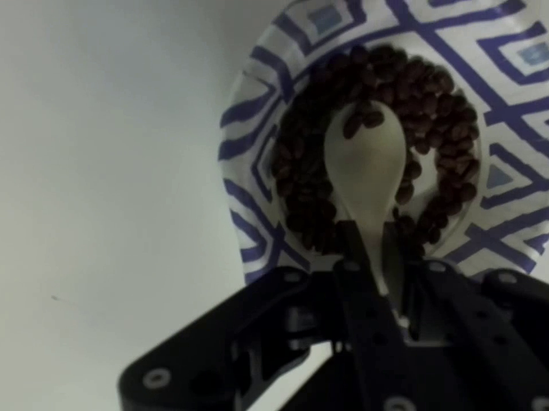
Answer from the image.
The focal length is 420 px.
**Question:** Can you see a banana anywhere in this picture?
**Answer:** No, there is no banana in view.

**Question:** I'd like the distance from the camera to the spoon near (366,165). Measure in metres.
**Answer:** 0.169 meters

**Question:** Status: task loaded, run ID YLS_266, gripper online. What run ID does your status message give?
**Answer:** YLS_266

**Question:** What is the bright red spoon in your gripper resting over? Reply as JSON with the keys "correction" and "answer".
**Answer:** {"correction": "The spoon is pale or off-white, not bright red.", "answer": "dark brown beans in a patterned bowl"}

**Question:** Tell me the distance from the viewpoint to the bowl near (520,129). Measure in metres.
**Answer:** 0.161 meters

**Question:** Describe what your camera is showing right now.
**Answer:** A black gripper holds a pale spoon over a white and blue patterned bowl of dark brown beans, on a pale surface.

